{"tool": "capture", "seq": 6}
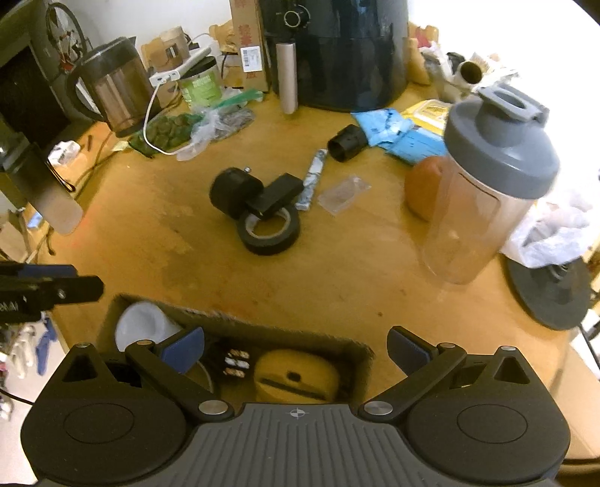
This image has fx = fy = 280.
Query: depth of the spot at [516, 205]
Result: approximately 14 cm
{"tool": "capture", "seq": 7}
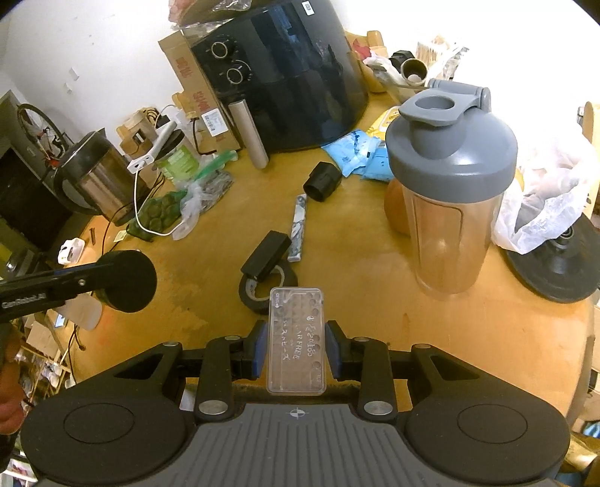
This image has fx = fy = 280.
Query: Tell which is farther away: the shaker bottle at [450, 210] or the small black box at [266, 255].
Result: the small black box
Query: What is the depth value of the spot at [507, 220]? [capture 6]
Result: approximately 16 cm
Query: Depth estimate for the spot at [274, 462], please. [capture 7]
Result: approximately 4 cm
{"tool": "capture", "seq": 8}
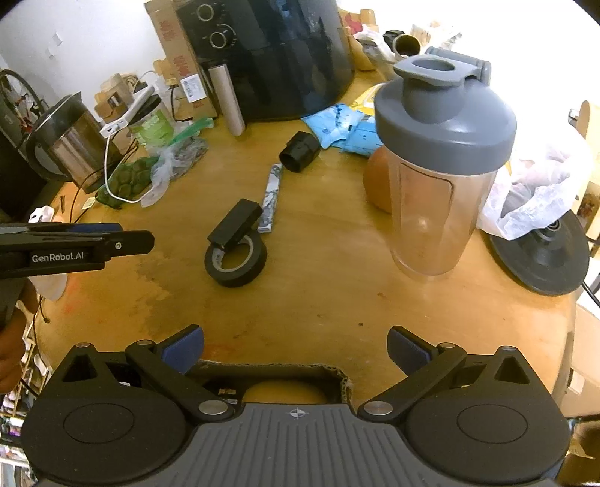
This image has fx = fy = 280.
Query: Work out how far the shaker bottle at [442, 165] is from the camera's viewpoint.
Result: approximately 13 cm
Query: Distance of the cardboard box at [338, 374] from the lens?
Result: approximately 16 cm
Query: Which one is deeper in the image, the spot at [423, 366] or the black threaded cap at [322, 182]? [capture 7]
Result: the black threaded cap at [322, 182]
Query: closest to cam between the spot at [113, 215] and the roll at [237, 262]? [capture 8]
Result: the roll at [237, 262]
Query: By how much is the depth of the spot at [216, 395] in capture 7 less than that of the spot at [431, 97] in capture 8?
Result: 4 cm
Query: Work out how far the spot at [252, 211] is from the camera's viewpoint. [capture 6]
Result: approximately 32 cm
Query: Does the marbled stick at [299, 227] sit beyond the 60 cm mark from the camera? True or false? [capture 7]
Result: false
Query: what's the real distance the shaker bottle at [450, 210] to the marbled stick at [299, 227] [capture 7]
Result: approximately 25 cm
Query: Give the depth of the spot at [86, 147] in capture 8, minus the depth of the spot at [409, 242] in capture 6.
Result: 22 cm
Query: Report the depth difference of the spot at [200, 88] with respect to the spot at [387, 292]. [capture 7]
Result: approximately 18 cm
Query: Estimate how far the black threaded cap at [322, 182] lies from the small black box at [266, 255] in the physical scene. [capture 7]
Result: approximately 13 cm
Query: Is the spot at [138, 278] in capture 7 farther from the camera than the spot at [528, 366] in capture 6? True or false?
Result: true
